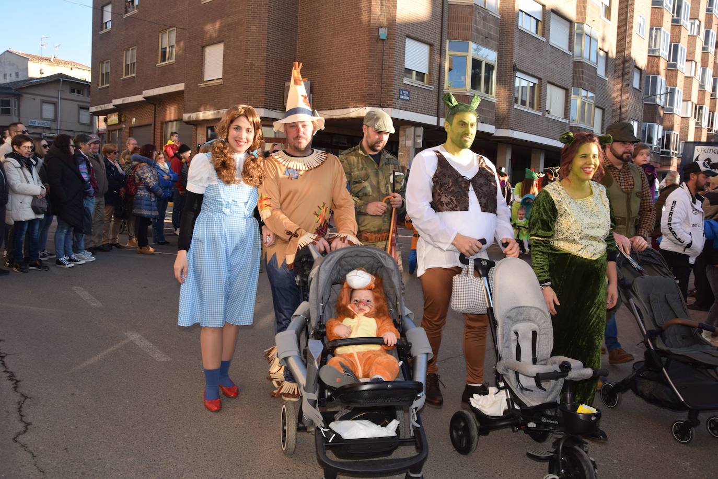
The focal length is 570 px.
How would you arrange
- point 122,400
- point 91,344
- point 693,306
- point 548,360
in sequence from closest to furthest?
1. point 548,360
2. point 122,400
3. point 91,344
4. point 693,306

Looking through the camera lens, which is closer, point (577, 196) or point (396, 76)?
point (577, 196)

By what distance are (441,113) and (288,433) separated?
20216 millimetres

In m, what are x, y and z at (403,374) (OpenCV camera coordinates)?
(0.27, 0.83, 3.52)

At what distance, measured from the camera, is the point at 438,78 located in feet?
72.4

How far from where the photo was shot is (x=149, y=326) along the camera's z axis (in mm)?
6223

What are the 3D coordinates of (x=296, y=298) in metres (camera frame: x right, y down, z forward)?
(-0.48, 0.46, 4.43)

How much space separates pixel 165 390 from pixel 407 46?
18.5m

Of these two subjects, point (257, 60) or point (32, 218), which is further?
point (257, 60)

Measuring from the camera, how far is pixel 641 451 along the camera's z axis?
384 centimetres

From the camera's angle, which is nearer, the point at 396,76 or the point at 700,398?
the point at 700,398

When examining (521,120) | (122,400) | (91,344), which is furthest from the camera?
(521,120)

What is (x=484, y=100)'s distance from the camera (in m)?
23.7

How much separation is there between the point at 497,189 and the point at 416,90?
17402mm

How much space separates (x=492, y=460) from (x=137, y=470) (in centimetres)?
216

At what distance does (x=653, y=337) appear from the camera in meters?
4.28

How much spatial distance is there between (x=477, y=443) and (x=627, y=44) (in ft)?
116

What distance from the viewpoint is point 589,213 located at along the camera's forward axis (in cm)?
410

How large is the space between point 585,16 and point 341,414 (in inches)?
1200

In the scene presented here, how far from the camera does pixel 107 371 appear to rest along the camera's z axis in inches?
191

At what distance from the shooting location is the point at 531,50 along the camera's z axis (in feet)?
84.8

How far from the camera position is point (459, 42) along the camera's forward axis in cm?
2266

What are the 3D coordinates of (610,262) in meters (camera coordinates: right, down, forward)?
(1.94, 0.18, 4.43)
